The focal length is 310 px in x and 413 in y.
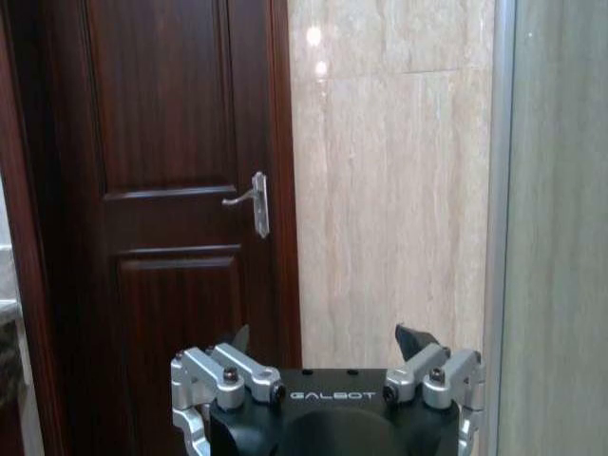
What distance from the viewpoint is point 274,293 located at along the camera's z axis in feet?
3.235

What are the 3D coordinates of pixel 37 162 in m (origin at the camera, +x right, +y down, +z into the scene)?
(-0.788, -0.157, 0.903)

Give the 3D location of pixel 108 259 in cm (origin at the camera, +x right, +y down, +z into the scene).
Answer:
(-65.0, 6.3, 101.5)

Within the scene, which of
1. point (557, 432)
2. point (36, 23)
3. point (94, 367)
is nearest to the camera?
point (557, 432)

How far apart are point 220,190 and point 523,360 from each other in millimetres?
920

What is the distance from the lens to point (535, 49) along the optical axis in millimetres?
712

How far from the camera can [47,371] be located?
37.68 inches

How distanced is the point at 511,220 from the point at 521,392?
35.2cm

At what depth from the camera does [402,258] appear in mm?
836

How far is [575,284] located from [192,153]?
42.26 inches

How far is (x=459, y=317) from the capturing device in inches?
33.15

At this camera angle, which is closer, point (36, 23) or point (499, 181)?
point (499, 181)

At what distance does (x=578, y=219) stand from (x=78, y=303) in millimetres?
1468

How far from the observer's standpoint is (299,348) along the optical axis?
876 mm

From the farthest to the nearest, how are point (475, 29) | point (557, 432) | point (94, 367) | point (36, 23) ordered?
point (94, 367) → point (36, 23) → point (557, 432) → point (475, 29)

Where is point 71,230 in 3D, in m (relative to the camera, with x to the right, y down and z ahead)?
(-0.764, -0.010, 1.003)

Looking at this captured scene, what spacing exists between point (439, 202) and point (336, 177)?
0.273 metres

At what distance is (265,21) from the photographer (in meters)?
0.783

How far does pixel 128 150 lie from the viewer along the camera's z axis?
0.965 meters

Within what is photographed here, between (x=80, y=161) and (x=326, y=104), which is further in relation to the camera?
(x=80, y=161)

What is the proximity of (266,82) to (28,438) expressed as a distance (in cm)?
114.1

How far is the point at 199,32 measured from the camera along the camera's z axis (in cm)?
90.2

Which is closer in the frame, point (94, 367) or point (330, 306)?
point (330, 306)
